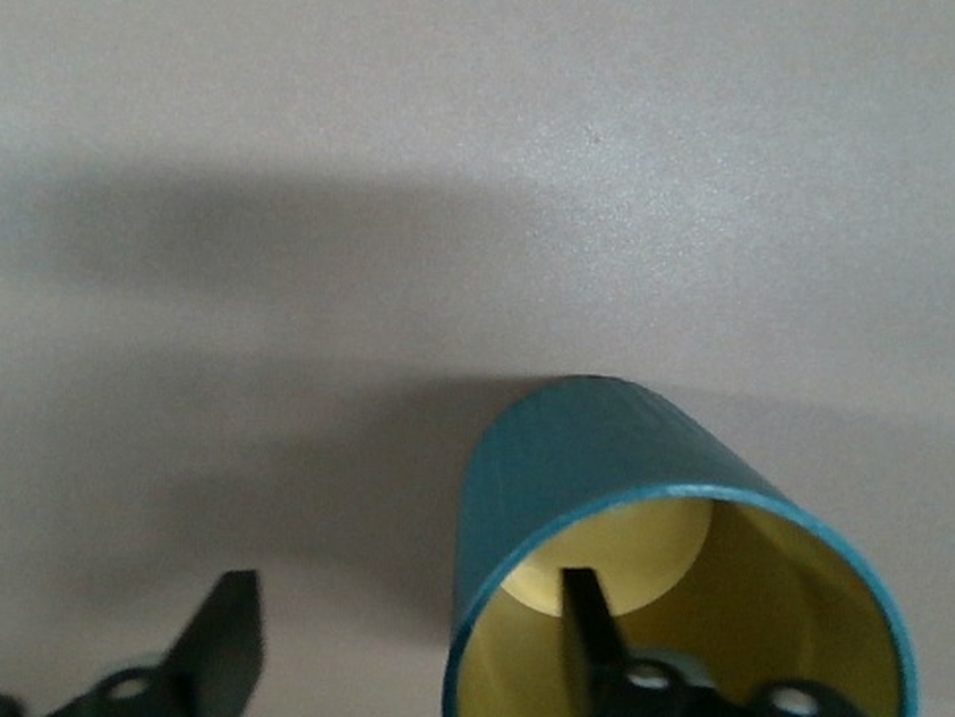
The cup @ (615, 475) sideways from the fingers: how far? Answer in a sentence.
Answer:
The horizontal offset in the image from the tool tip to the cup @ (615, 475) is 3.8 cm to the right.
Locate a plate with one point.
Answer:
There isn't a plate in this view.
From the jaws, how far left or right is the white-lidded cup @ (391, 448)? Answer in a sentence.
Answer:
I don't see the white-lidded cup anywhere in the frame.
